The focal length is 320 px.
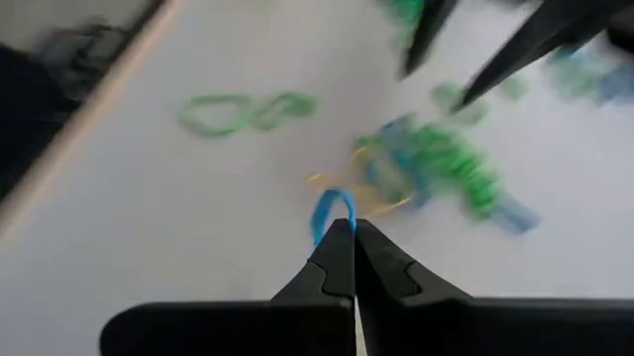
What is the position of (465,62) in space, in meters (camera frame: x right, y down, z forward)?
(0.205, -0.165, 0.460)

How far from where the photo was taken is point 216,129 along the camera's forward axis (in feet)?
1.010

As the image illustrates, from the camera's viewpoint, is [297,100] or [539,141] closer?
[297,100]

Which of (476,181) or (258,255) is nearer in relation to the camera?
(258,255)

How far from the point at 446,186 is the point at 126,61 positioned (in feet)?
1.159

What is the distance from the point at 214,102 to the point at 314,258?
0.287 metres

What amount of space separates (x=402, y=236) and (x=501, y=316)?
0.858 feet

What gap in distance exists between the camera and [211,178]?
278 mm

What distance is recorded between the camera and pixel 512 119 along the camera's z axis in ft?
1.362

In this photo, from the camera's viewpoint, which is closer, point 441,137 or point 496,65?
point 496,65

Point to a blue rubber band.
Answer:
(335,210)

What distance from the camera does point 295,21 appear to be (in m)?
0.427

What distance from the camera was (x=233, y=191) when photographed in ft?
0.907

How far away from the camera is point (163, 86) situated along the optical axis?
321 mm

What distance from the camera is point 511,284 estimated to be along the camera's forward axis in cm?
28.6

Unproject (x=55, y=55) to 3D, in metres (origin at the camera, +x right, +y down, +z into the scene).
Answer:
(-0.212, -0.097, 0.253)

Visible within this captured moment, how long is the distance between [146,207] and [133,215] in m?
0.011

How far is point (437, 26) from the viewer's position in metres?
0.185
